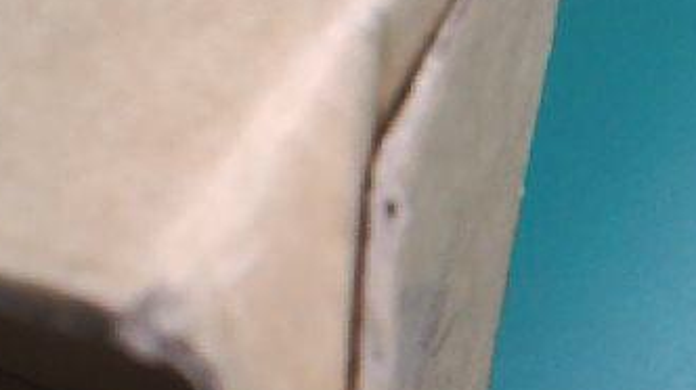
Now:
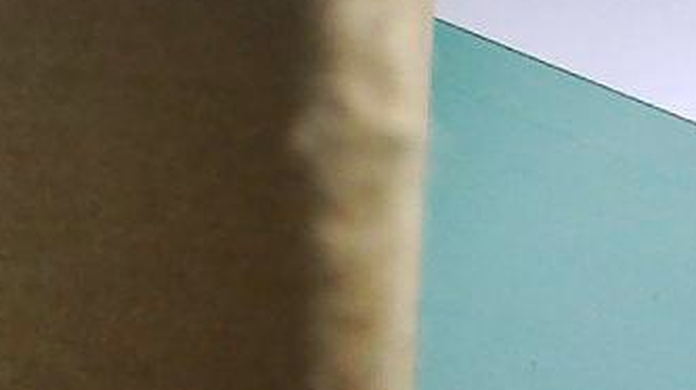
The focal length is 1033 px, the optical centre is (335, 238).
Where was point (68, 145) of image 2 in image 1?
out of view
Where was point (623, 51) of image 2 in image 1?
out of view
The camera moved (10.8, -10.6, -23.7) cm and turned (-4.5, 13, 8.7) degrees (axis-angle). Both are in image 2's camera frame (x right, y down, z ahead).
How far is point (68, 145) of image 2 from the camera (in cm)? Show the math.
Same point in image 1: out of view, so can't triangulate
Depth ≈ 15.4 cm
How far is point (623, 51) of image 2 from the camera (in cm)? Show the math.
Same point in image 1: out of view, so can't triangulate
Depth ≈ 69.6 cm
